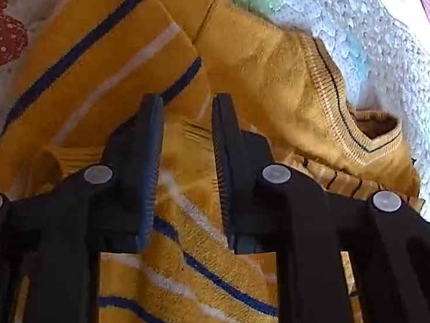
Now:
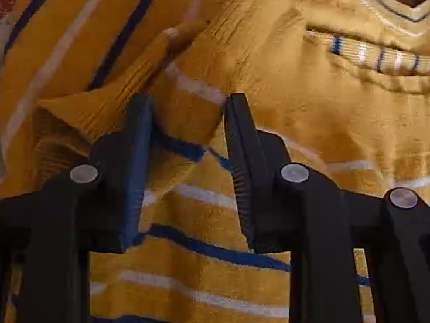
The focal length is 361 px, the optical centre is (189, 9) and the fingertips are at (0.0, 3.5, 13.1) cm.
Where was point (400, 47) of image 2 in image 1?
[350, 172]
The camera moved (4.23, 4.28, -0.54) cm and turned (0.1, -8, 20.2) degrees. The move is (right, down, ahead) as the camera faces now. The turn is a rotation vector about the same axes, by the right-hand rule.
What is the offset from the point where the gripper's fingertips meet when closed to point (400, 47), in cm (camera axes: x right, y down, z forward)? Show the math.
In image 1: (350, 172)
Lens distortion: too large to triangulate
Depth by eye ≈ 21.4 cm
Right of the camera ≈ 14.4 cm
Down from the camera ≈ 2.6 cm
Offset = (right, down, depth) - fingertips = (14.4, 2.6, 21.4) - (0.0, 3.5, 13.1) = (14.4, -0.9, 8.3) cm
Would the fingertips close on that exact spot? no
